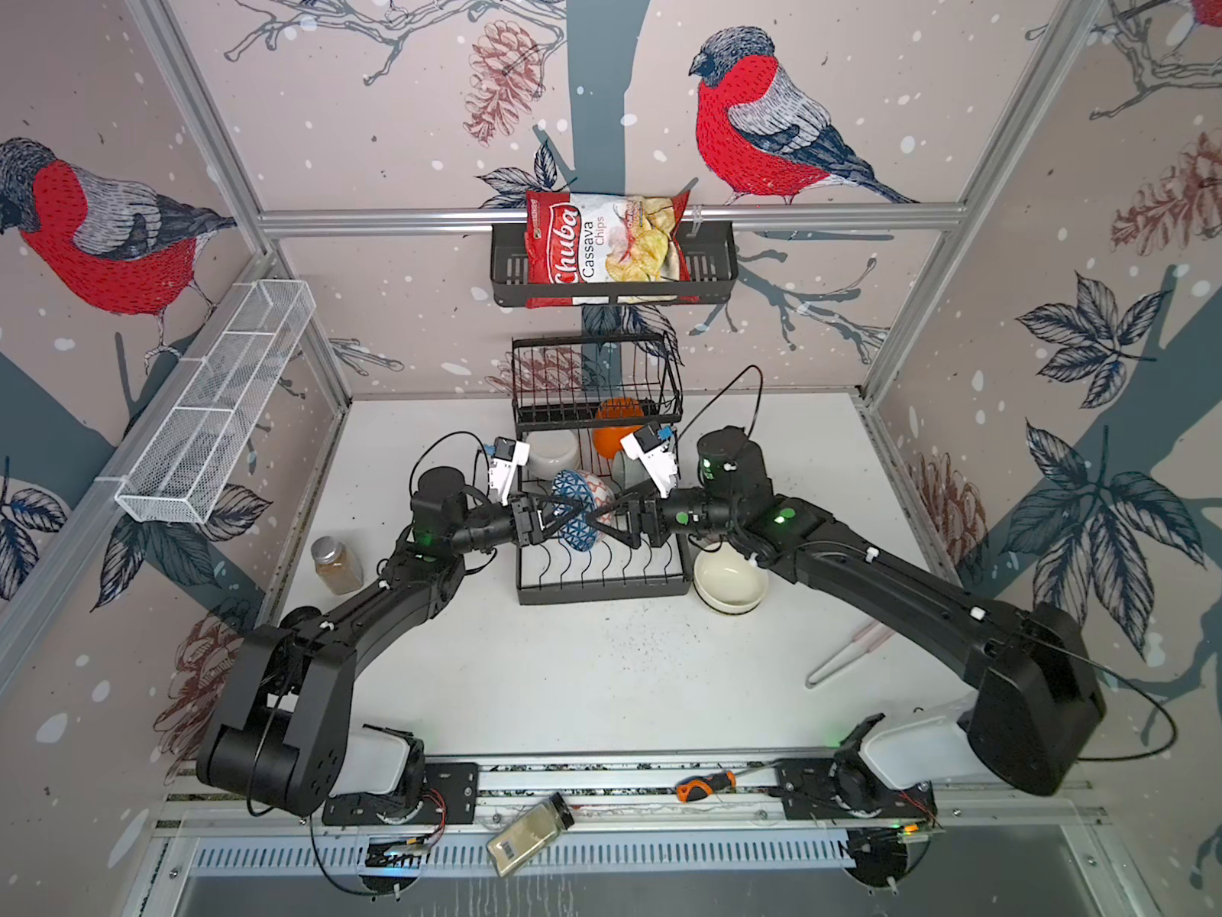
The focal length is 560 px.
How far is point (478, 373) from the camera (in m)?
1.233
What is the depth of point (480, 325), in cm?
115.0
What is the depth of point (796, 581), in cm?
58.8
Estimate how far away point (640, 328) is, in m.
1.163
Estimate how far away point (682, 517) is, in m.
0.670
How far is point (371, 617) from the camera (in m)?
0.542
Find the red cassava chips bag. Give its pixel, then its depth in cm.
(606, 249), 88.7 cm
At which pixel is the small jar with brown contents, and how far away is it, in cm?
(328, 554), 86.0 cm
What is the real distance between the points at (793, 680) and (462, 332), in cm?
87.6
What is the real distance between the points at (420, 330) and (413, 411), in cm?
18.3
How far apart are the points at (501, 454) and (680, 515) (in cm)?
25.1
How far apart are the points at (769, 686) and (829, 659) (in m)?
0.104
